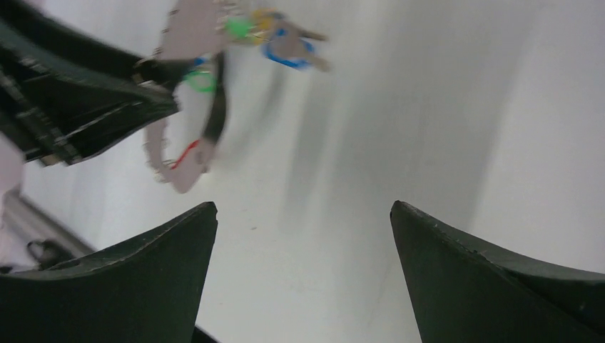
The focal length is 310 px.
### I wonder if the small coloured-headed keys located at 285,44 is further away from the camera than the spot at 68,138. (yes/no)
yes

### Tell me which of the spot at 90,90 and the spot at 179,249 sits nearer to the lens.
spot at 179,249

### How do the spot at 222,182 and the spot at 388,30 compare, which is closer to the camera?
spot at 388,30

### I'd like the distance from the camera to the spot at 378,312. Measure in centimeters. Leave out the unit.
24.1

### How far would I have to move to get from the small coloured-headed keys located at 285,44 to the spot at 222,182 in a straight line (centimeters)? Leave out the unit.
15.1

